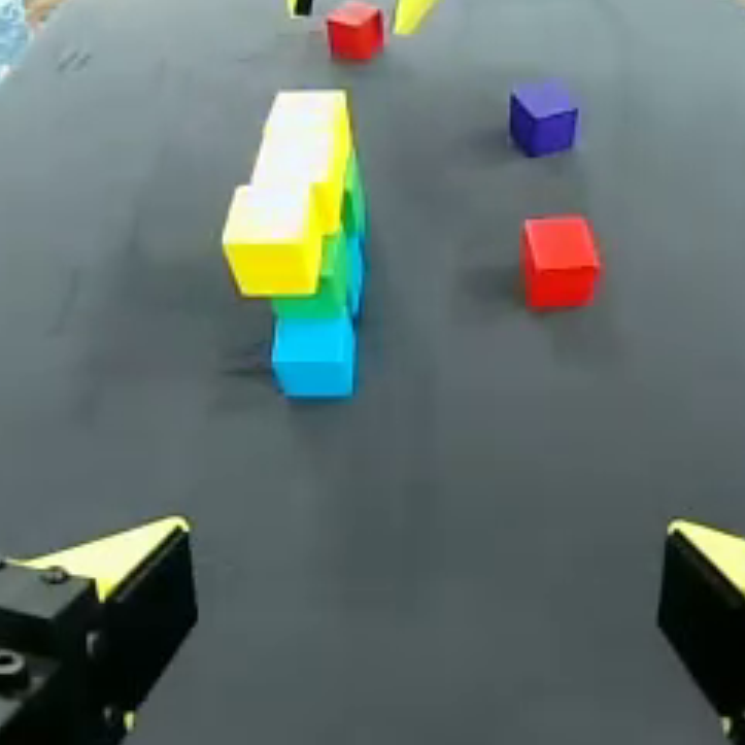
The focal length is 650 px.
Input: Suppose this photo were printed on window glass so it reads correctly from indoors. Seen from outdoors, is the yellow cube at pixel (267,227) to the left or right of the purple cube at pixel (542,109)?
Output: right
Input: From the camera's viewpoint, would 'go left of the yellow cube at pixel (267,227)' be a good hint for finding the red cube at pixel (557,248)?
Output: no
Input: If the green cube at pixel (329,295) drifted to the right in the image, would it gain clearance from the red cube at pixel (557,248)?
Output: no
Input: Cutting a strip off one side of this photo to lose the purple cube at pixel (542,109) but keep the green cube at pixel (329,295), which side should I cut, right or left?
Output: right
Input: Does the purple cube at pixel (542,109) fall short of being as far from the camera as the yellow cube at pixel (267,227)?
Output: no
